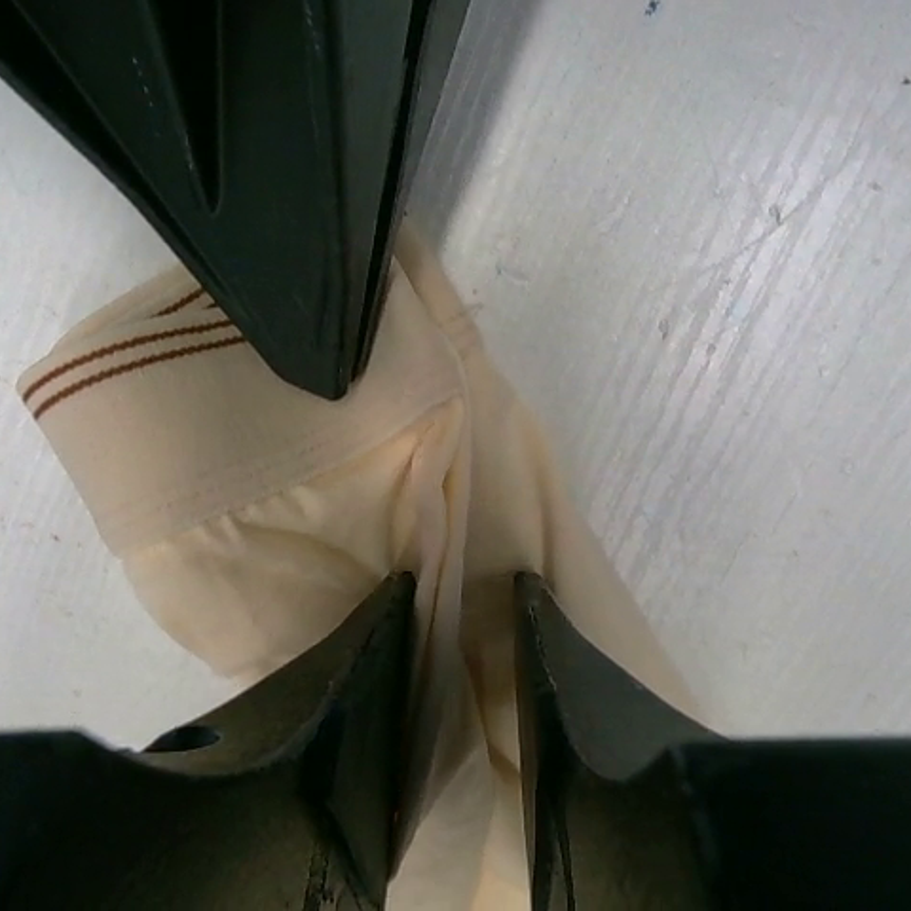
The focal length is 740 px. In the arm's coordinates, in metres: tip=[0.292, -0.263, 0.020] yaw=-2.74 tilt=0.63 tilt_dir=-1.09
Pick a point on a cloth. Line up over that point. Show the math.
Cloth: at (257, 503)
Spot straight below the gripper: (466, 583)
Offset right in the image ≈ -0.036 m
Offset up in the image ≈ 0.021 m
Image right, in the arm's axes = (cos(yaw), sin(yaw)) = (cos(-2.74), sin(-2.74)) = (-0.920, -0.391)
Image up, in the arm's axes = (-sin(yaw), cos(yaw)) = (0.391, -0.920)
Move = offset right * image right + offset up * image up = -0.036 * (-0.920, -0.391) + 0.021 * (0.391, -0.920) = (0.041, -0.005) m
Target = tip + move = (0.292, -0.263) + (0.041, -0.005) = (0.333, -0.268) m
Length of the move = sqrt(0.041^2 + (-0.005)^2) = 0.041 m
Already lined up (within 0.02 m)? 0.041 >= 0.02, so no
